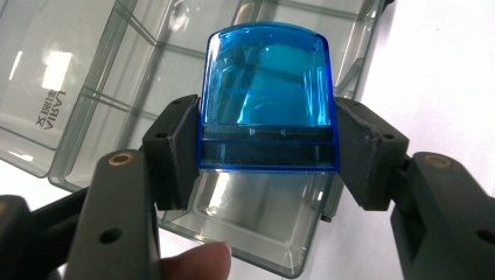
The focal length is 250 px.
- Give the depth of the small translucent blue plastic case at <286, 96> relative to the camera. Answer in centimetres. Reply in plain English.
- The small translucent blue plastic case at <286, 96> sits 10.2 centimetres from the camera.
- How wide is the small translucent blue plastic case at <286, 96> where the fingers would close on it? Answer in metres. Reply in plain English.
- The small translucent blue plastic case at <286, 96> measures 0.051 metres across.
